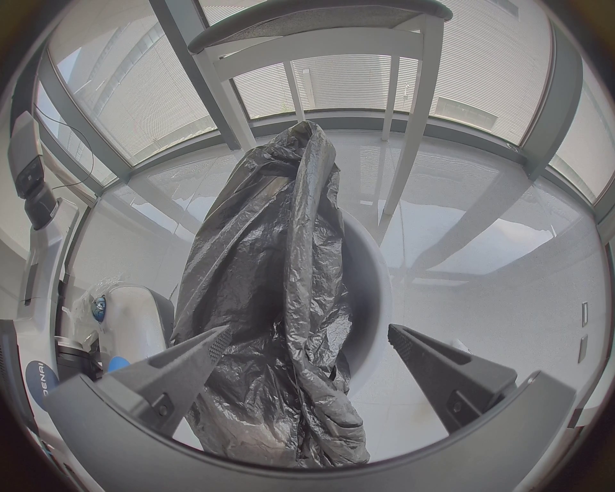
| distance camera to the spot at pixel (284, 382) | 12 centimeters |
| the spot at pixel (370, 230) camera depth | 41 centimeters |
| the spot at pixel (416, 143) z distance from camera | 22 centimeters |
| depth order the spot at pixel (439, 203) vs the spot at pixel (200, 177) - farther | the spot at pixel (200, 177) |
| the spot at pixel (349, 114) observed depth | 56 centimeters |
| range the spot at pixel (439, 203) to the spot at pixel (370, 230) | 25 centimeters |
